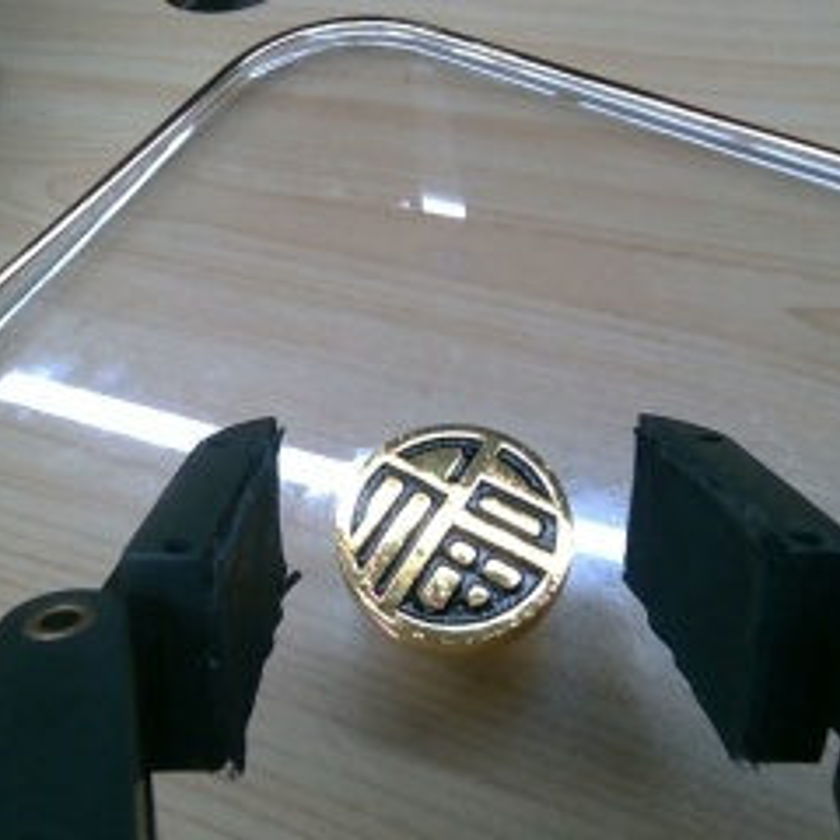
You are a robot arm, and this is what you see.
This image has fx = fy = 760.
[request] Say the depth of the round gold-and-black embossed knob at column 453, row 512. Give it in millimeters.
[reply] 89 mm
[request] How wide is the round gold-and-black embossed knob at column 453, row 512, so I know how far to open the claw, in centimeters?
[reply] 2.7 cm
